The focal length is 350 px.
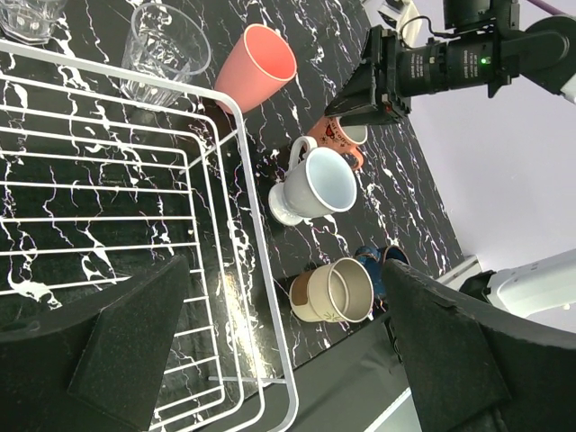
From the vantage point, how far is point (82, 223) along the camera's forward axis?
337mm

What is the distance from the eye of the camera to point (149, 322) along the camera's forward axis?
0.107m

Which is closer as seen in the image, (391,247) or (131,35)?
(131,35)

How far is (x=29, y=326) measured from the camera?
2.76 inches

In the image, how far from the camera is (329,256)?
533mm

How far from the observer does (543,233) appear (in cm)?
72.9

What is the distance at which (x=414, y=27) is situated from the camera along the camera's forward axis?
0.467 m

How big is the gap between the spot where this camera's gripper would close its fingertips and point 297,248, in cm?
34.9

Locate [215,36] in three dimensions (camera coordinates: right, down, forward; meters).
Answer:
(-0.111, -0.275, 0.523)

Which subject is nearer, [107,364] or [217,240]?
[107,364]

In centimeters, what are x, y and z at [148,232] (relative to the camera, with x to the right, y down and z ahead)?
(-15.1, 1.4, 37.4)

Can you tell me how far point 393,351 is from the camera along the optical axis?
55.4 centimetres

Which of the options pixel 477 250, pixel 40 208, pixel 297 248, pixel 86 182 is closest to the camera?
pixel 40 208

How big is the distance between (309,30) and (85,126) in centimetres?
49.4

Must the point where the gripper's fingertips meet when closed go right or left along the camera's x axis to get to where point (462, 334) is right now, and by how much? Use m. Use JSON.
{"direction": "right", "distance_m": 0.043}

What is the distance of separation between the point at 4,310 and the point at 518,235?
34.51 inches

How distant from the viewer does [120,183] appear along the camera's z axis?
371mm

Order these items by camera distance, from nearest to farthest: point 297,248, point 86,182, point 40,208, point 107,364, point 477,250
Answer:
point 107,364, point 40,208, point 86,182, point 297,248, point 477,250

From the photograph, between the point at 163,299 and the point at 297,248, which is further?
the point at 297,248

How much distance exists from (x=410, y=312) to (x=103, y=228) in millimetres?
324

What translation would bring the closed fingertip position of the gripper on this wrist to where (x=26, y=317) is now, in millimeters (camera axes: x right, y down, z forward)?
(-218, 62, 141)

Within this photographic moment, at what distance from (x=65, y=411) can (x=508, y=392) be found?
8.7 centimetres

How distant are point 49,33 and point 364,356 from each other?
0.558 meters

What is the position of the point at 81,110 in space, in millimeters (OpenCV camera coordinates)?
(-220, -116, 368)

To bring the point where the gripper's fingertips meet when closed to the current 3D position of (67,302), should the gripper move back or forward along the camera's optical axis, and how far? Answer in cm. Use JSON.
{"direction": "forward", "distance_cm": 16.1}

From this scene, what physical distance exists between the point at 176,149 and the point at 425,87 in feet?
1.016

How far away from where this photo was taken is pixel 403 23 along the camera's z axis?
449mm
